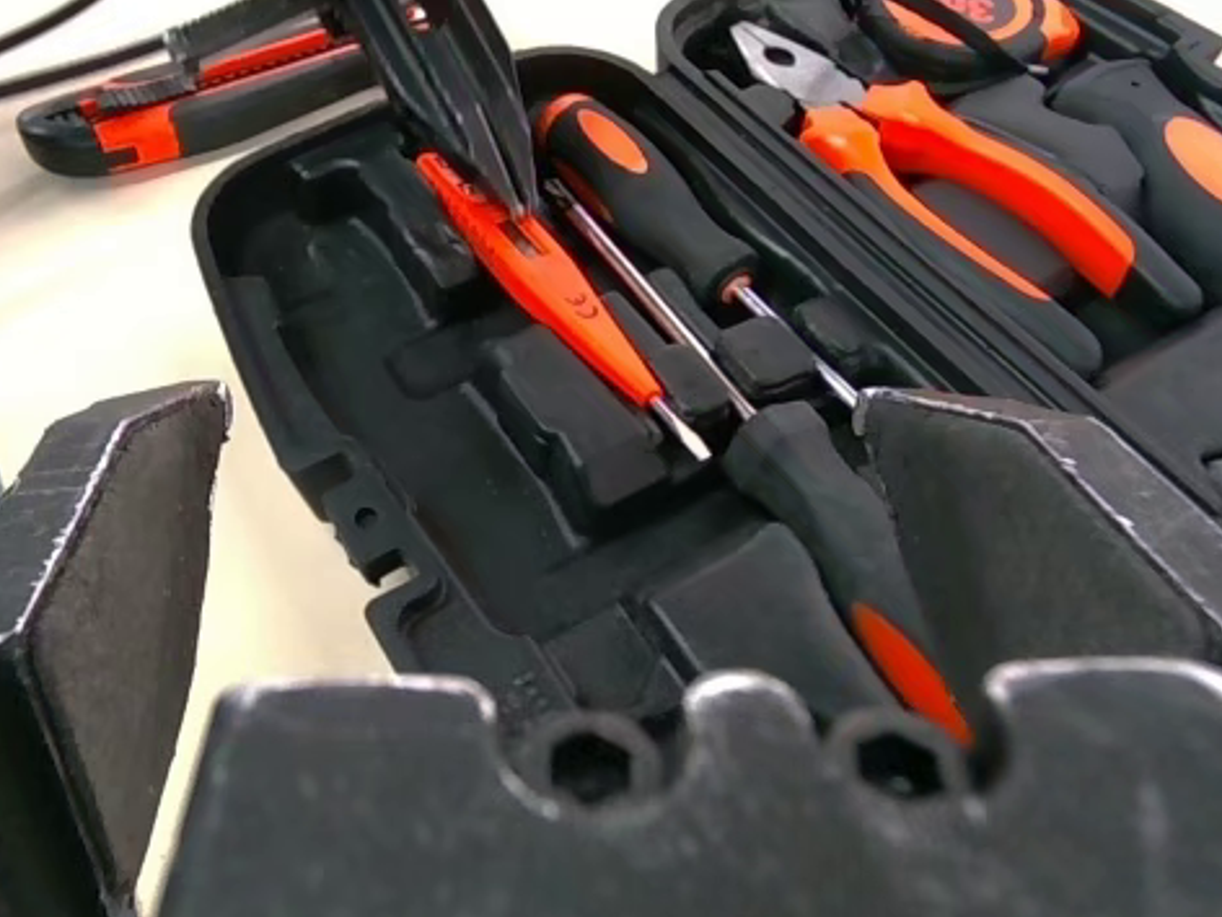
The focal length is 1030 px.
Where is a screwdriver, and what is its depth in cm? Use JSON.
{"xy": [620, 172], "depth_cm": 27.4}
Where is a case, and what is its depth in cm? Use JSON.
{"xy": [560, 560], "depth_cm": 22.2}
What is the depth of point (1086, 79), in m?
0.285
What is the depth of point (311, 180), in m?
0.282
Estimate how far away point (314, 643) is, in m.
0.216
